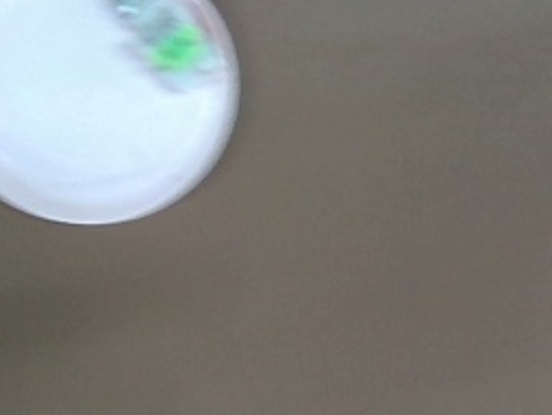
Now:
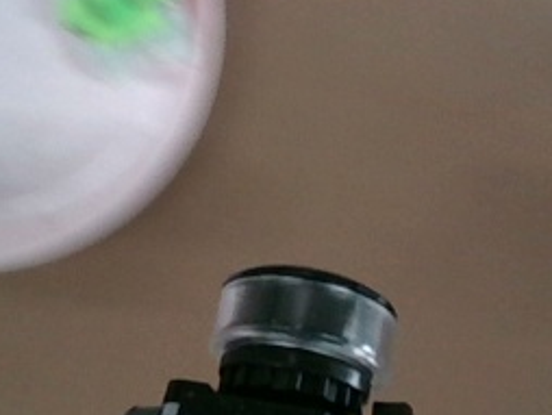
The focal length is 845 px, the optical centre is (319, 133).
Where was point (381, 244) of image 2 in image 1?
[355, 134]
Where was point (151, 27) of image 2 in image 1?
[197, 53]
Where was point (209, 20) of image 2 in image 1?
[223, 43]
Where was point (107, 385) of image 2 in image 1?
[237, 264]
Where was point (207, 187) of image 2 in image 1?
[252, 133]
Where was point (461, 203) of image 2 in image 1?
[390, 96]
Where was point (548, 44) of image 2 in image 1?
out of view
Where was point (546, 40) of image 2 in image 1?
out of view
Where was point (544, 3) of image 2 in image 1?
out of view
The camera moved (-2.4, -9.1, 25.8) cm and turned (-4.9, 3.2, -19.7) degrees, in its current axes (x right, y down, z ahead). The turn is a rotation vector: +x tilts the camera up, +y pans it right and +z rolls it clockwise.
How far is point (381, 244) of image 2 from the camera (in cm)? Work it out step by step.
Same point in image 1: (355, 134)
Lens distortion: small
Without the rotation = (355, 134) rotated by (4.9, -3.2, 19.7) degrees = (319, 67)
Disparity in y = 67 - 244 = -177 px
Pixels from centre = 67 - 133 = -66 px
Depth = (focal length * move down - pixels from centre * move ahead) / disparity = (845 * (-9.1) - (-66) * 25.8) / (-177) = (-7689.5 - (-1702.8)) / (-177) = -5986.7 / (-177) = 33.8 cm
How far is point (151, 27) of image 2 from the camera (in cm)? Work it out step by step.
Same point in image 1: (197, 53)
Lens distortion: small
Without the rotation = (197, 53) rotated by (4.9, -3.2, 19.7) degrees = (195, -66)
Disparity in y = -66 - 27 = -93 px
Pixels from centre = -66 - 133 = -199 px
Depth = (focal length * move down - pixels from centre * move ahead) / disparity = (845 * (-9.1) - (-199) * 25.8) / (-93) = (-7689.5 - (-5134.2)) / (-93) = -2555.3 / (-93) = 27.5 cm
